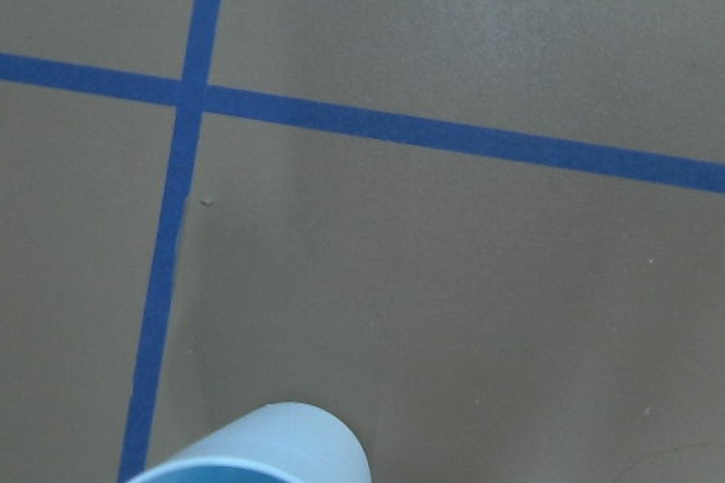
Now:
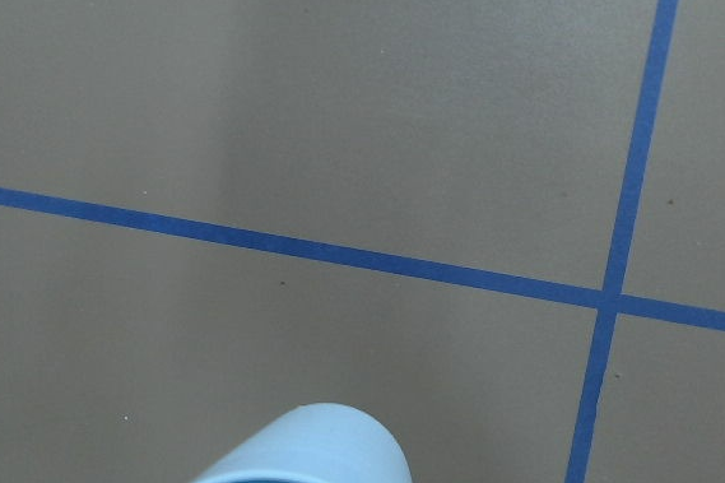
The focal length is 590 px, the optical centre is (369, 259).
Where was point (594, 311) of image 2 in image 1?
[172, 110]
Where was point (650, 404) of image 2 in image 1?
[249, 242]
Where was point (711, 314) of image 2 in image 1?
[329, 110]
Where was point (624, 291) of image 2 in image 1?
[212, 79]
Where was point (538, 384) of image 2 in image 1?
[98, 216]
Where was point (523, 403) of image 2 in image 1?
[78, 244]
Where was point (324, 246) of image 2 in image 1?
out of view
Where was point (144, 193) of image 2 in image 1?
out of view
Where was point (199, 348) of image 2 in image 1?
out of view
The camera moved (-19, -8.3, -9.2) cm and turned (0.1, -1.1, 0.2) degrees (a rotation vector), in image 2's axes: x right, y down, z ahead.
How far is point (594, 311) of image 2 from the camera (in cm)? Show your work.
Same point in image 1: (172, 110)
Lens distortion: small
Corrected for the turn = (172, 110) rotated by (-0.1, 1.1, -0.2) degrees = (184, 113)
Parallax in x = 184 - 594 = -410 px
Pixels from centre = 184 - 369 = -185 px
Depth = (focal length * move right - pixels from centre * move ahead) / parallax = (590 * (-19) - (-185) * (-9.2)) / (-410) = (-11210 - 1702) / (-410) = -12912 / (-410) = 31.5 cm
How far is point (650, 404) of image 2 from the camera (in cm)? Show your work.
Same point in image 1: (249, 242)
Lens distortion: small
Corrected for the turn = (249, 242) rotated by (-0.1, 1.1, -0.2) degrees = (261, 243)
Parallax in x = 261 - 650 = -389 px
Pixels from centre = 261 - 369 = -108 px
Depth = (focal length * move right - pixels from centre * move ahead) / parallax = (590 * (-19) - (-108) * (-9.2)) / (-389) = (-11210 - 993.6) / (-389) = -12203.6 / (-389) = 31.4 cm
